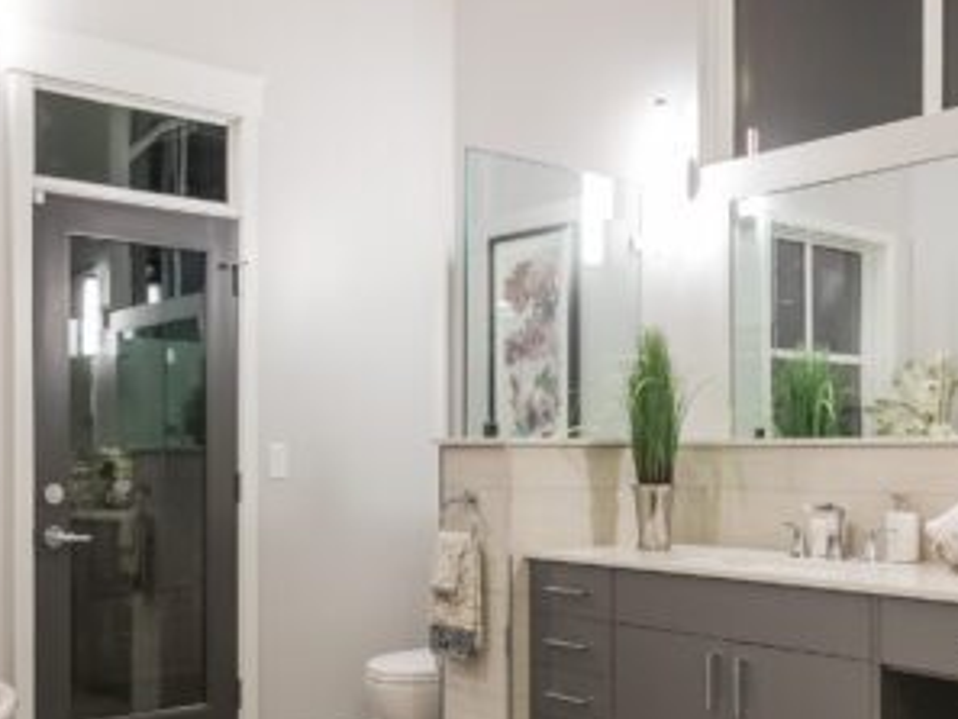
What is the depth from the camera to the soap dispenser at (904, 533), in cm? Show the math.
Edge pixels: (901, 495), (901, 564)
Physical span across the view ≈ 17.9 cm
Apparent span = 564 - 495 = 69 px
Focal length ≈ 1170 px
Depth = focal length · physical span / apparent span = 1170 · 17.9 / 69 = 303.5 cm
